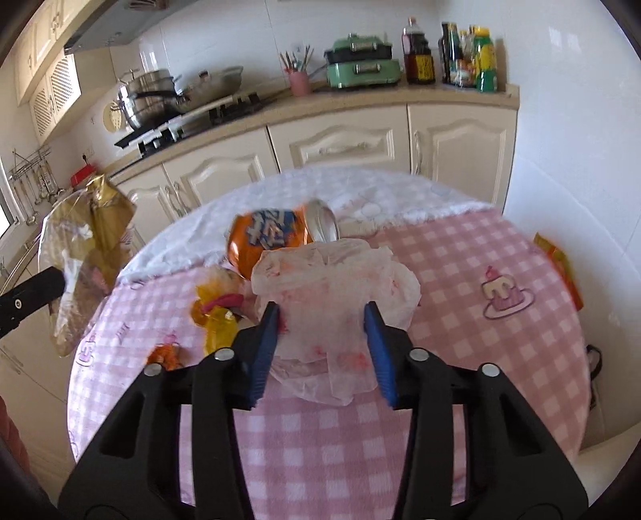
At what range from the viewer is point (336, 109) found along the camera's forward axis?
0.61 meters

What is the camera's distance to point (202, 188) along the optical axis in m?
0.77

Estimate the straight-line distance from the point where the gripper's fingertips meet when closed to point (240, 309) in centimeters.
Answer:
8.7

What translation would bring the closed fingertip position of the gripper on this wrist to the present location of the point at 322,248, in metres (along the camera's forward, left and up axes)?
(0.022, 0.001, 0.036)

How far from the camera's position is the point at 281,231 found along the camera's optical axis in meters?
0.23

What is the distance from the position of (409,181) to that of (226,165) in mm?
608

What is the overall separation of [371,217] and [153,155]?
0.81 m

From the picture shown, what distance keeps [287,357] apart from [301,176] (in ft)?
1.08

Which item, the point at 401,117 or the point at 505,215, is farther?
the point at 505,215

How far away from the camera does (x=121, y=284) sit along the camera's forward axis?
10.75 inches

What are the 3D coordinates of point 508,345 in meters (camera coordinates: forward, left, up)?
(0.127, -0.132, -0.069)

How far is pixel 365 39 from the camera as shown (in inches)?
22.49

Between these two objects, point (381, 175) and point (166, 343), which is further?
point (381, 175)

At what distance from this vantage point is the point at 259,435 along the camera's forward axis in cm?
12.0

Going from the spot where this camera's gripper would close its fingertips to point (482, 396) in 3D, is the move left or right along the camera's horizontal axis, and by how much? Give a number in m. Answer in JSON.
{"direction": "right", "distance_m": 0.046}

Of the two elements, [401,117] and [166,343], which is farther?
[401,117]

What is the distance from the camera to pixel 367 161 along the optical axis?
707mm

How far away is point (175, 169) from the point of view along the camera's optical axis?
28.13 inches

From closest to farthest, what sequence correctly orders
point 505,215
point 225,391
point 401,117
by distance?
1. point 225,391
2. point 401,117
3. point 505,215

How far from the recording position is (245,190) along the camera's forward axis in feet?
1.32

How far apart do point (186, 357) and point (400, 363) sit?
0.18 metres

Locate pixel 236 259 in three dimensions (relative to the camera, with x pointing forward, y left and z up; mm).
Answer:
(209, 76, -11)

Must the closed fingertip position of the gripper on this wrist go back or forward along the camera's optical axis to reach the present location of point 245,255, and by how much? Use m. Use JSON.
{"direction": "forward", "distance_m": 0.080}

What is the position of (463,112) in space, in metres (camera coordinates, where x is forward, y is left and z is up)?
(0.574, -0.426, 0.406)

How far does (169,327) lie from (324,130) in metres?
0.63

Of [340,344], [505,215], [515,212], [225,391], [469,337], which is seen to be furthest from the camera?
[505,215]

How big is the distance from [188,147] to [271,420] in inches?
31.16
